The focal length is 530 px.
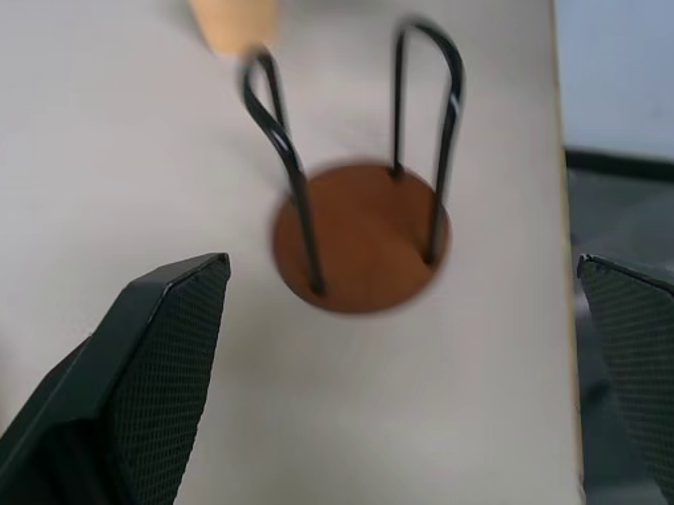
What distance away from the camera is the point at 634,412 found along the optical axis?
0.085 meters

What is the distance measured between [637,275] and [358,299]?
20.1 centimetres

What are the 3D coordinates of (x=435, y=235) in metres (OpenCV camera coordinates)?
(0.055, -0.009, 0.290)

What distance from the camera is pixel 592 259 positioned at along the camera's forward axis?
3.93 inches

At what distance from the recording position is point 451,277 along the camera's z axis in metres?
0.288

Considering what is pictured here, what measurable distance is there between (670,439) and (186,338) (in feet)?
0.239

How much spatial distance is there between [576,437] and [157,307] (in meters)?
0.236

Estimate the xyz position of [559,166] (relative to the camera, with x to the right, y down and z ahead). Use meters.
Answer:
(0.139, -0.054, 0.324)

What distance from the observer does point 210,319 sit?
9.4cm

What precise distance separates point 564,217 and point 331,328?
0.153 m

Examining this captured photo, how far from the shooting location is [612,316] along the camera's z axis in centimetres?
9.3

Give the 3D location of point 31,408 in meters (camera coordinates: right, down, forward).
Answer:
(-0.035, 0.018, 0.061)

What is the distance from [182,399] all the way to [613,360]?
73 mm

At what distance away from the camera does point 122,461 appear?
0.063 m

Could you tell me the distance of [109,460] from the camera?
61 mm

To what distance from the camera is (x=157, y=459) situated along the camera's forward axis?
7.0 cm

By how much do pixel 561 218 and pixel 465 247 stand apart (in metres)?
0.062

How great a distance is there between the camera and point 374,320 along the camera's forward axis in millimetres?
277
